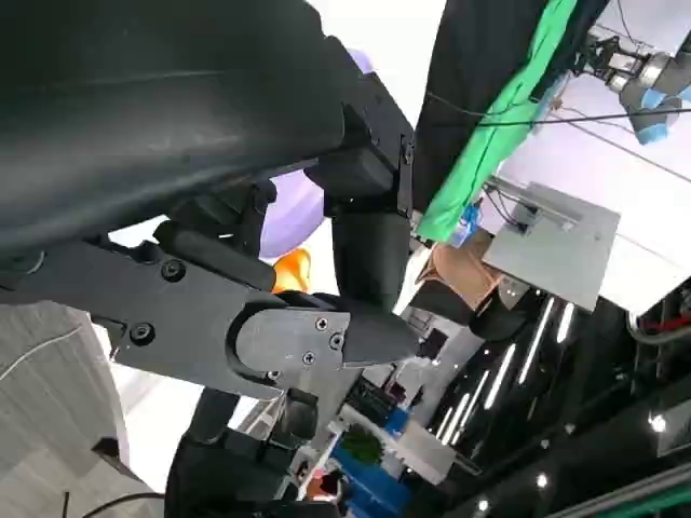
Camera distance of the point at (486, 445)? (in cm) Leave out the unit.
554.4

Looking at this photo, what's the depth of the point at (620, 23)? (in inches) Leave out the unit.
64.5

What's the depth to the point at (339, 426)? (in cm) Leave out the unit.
616.6

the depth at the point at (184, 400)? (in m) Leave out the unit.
0.458

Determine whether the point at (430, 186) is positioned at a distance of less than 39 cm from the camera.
no

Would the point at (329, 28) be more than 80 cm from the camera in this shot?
no

